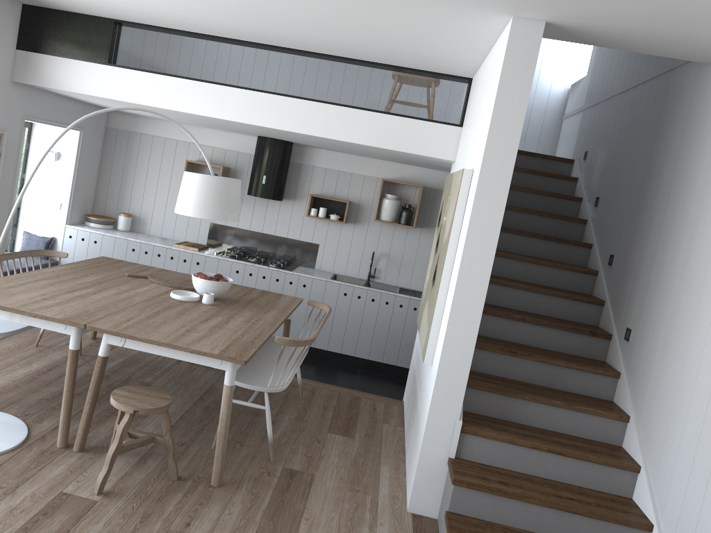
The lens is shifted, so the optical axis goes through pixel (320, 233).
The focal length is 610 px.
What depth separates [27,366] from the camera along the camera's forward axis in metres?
4.63

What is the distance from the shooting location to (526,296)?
4488 mm

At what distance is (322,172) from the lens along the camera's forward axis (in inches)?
282

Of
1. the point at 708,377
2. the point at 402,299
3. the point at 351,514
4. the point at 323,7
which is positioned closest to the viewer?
the point at 708,377

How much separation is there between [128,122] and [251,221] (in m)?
1.92

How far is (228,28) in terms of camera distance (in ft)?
16.1

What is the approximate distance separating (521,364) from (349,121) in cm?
242

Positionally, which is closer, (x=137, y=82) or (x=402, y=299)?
(x=137, y=82)

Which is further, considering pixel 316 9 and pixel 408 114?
pixel 408 114

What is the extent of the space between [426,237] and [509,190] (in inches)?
66.1

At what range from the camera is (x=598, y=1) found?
2.87 metres

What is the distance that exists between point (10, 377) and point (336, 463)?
2395 millimetres

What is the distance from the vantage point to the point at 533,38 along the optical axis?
3308 mm

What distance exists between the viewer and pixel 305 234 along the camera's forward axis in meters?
7.24

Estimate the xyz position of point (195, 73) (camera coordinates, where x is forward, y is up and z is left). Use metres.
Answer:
(5.43, 1.42, 1.11)

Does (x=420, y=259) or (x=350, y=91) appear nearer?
(x=350, y=91)

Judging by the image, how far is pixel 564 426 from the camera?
370 cm

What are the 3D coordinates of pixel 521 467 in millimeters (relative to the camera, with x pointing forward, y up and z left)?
(3476, -1325, -1147)

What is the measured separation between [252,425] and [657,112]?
354 centimetres

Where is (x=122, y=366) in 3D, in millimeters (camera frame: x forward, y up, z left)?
(5016, -1083, 1612)

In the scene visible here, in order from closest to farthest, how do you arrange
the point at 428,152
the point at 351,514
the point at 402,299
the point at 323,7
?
1. the point at 351,514
2. the point at 323,7
3. the point at 428,152
4. the point at 402,299

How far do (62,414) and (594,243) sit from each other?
13.2ft

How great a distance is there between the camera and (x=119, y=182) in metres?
7.49
